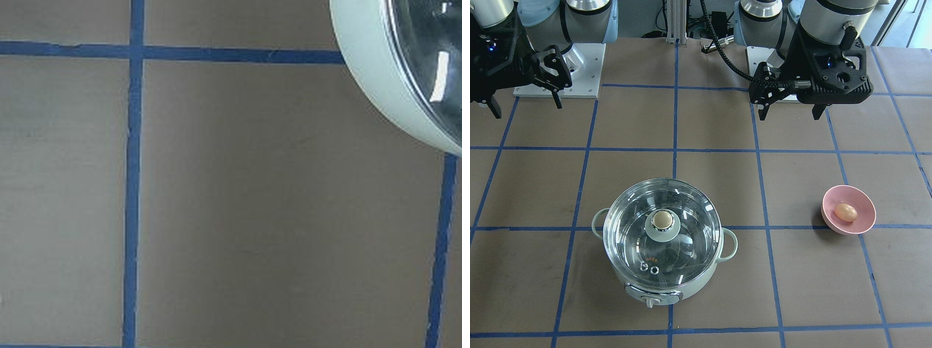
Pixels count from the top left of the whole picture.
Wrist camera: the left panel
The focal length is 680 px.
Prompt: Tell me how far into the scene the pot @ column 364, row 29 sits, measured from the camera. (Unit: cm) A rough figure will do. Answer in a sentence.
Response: The depth of the pot @ column 364, row 29 is 41 centimeters.

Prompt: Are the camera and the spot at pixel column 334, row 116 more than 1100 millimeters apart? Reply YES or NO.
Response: NO

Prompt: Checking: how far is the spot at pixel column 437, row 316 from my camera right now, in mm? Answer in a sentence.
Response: Seen from the camera, the spot at pixel column 437, row 316 lies at a depth of 559 millimeters.

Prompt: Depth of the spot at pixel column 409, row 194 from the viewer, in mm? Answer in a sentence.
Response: From where the picture was taken, the spot at pixel column 409, row 194 is about 534 millimeters away.

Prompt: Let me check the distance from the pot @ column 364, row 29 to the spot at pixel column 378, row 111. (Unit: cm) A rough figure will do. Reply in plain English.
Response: Straight-line distance, the pot @ column 364, row 29 to the spot at pixel column 378, row 111: 12 centimeters.

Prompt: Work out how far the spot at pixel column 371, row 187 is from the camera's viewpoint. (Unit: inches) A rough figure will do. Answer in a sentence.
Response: The spot at pixel column 371, row 187 appears at a camera distance of 21 inches.

